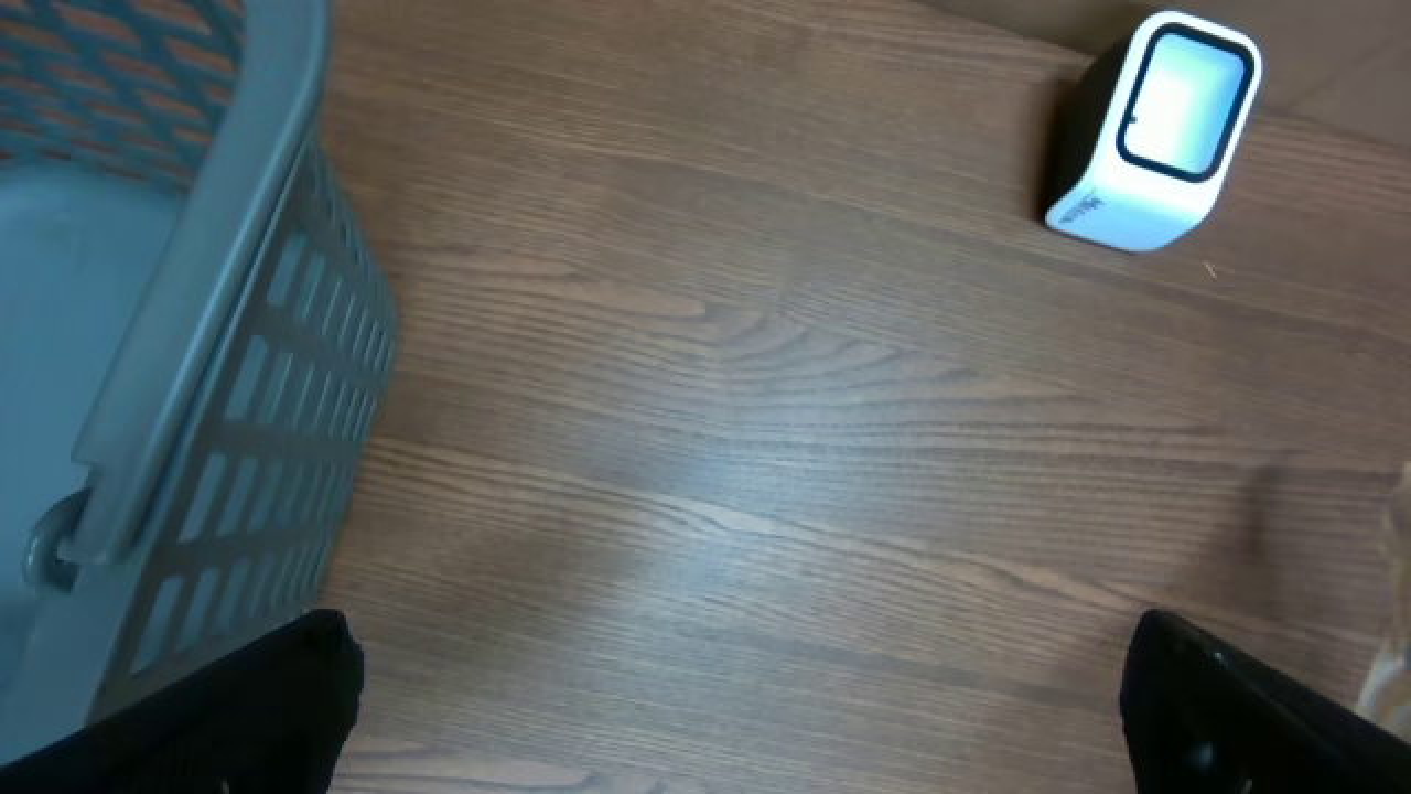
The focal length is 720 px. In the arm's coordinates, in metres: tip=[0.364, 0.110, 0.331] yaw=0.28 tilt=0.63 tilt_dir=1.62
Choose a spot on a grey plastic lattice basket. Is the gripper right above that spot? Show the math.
Grey plastic lattice basket: at (199, 312)
Spot straight below the gripper: (611, 544)
Gap right in the picture ~ -0.103 m
Gap up in the picture ~ 0.062 m
Picture right, in the arm's axes = (cos(yaw), sin(yaw)) = (cos(0.28), sin(0.28)) = (0.961, 0.276)
Picture up, in the arm's axes = (-sin(yaw), cos(yaw)) = (-0.276, 0.961)
Move = gap right * picture right + gap up * picture up = -0.103 * (0.961, 0.276) + 0.062 * (-0.276, 0.961) = (-0.116, 0.031) m
Target = tip + move = (0.364, 0.110) + (-0.116, 0.031) = (0.248, 0.141) m
Distance to move = sqrt((-0.116)**2 + 0.031**2) = 0.120 m
Lined up (within 0.02 m)? 0.120 >= 0.02, so no
